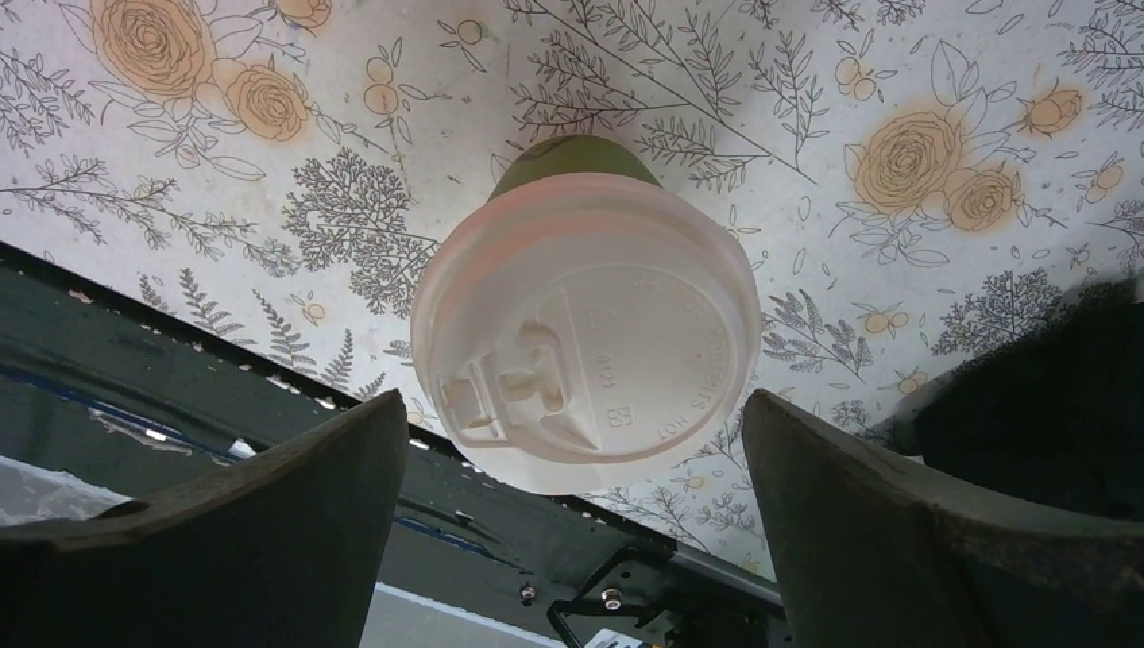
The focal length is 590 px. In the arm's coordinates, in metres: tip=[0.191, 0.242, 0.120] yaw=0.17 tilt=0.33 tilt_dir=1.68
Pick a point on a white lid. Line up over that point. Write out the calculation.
White lid: at (586, 304)
Going straight down, the gripper lands at: (574, 402)
Offset right in the picture ≈ 0.003 m
Offset up in the picture ≈ 0.030 m
Picture right, in the arm's axes = (cos(yaw), sin(yaw)) = (cos(0.17), sin(0.17)) = (0.986, 0.169)
Picture up, in the arm's axes = (-sin(yaw), cos(yaw)) = (-0.169, 0.986)
Move = offset right × picture right + offset up × picture up = 0.003 × (0.986, 0.169) + 0.030 × (-0.169, 0.986) = (-0.002, 0.030) m
New position = tip + move = (0.191, 0.242) + (-0.002, 0.030) = (0.189, 0.272) m
Distance to move = √((-0.002)² + 0.030²) = 0.030 m
Lined up already (within 0.02 m)? 0.030 ≥ 0.02, so no
